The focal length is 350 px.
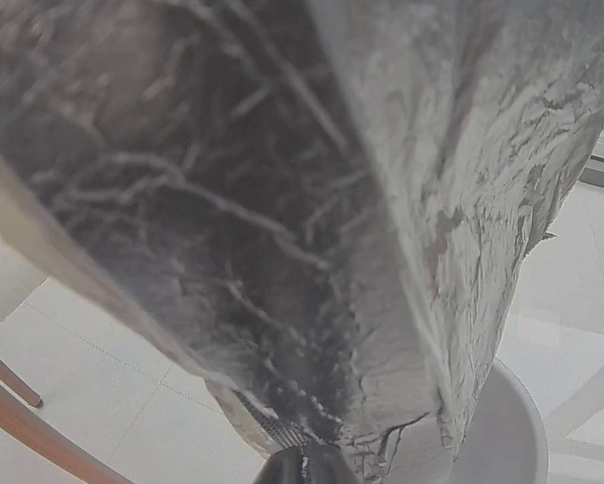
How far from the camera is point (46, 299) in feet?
2.48

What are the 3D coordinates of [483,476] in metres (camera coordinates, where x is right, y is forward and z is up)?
(0.194, 0.293, -0.245)

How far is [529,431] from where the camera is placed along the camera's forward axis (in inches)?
9.54

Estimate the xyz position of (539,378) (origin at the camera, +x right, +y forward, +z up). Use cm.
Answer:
(37.5, 45.3, -20.8)

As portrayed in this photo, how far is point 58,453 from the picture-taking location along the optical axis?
0.23 meters

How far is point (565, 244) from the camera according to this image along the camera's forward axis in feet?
2.12

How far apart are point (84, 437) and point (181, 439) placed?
0.634 ft

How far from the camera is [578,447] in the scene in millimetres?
363

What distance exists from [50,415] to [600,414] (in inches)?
37.83

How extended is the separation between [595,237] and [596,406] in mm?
421

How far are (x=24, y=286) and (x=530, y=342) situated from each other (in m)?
0.66

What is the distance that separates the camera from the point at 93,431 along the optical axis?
50.1 centimetres

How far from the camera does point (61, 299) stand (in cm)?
75.0

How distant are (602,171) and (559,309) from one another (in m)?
0.50

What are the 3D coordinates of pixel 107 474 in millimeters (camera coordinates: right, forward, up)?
(-202, 281, -235)

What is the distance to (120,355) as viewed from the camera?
0.62m

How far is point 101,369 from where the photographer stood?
23.47 inches
